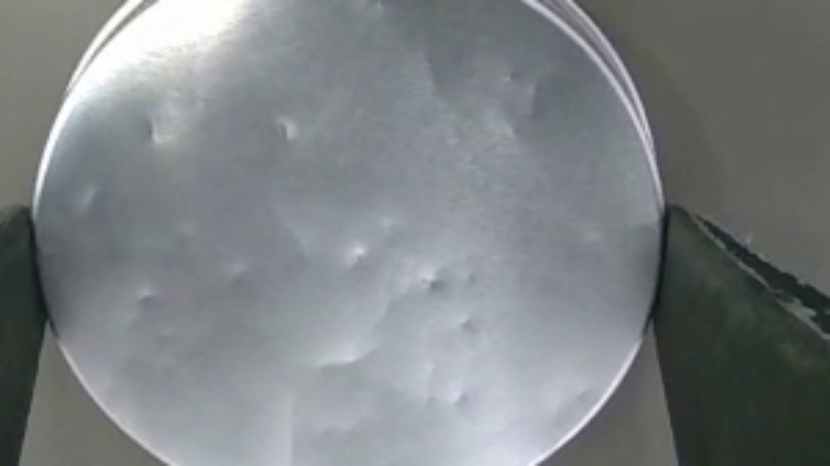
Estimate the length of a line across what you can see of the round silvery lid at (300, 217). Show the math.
Physical size ≈ 7.8 cm
Edge pixels: (37, 217), (660, 217)
Apparent size = 660 - 37 = 623 px
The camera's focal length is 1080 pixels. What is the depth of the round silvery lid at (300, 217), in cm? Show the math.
Distance from the camera = focal length * physical size / apparent size = 1080 * 7.8 / 623 = 13.5 cm
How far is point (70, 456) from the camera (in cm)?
16.3
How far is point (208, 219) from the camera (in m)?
0.133
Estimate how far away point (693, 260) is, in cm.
13.2
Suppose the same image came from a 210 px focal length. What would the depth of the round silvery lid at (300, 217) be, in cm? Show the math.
Distance from the camera = focal length * physical size / apparent size = 210 * 7.8 / 623 = 2.6 cm
